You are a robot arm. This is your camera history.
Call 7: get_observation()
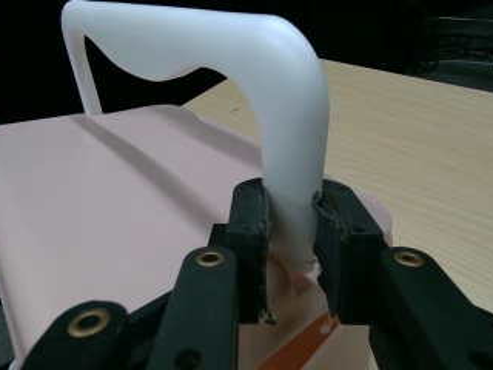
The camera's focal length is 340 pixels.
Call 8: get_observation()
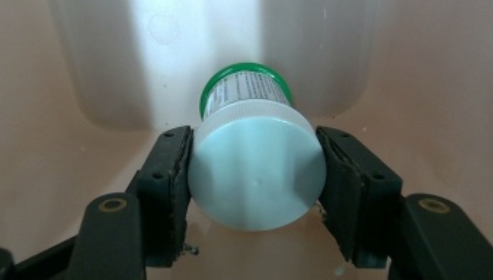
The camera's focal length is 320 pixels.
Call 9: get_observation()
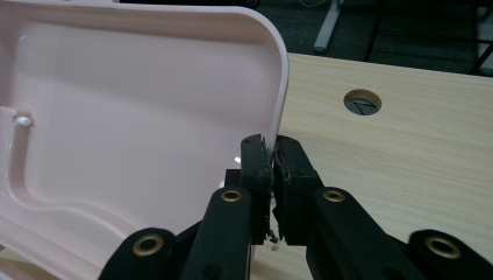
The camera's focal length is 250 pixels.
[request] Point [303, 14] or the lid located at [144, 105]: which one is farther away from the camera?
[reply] point [303, 14]
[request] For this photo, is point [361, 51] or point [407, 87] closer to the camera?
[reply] point [407, 87]
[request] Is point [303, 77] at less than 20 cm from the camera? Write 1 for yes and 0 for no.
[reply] 0
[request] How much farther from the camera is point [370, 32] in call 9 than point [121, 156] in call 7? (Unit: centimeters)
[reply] 123.8 cm
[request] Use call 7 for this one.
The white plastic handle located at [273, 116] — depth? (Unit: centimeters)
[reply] about 8.3 cm
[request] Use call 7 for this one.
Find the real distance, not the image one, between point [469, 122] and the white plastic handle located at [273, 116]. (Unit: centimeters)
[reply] about 44.6 cm
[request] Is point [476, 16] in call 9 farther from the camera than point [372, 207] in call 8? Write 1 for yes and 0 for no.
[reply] 1
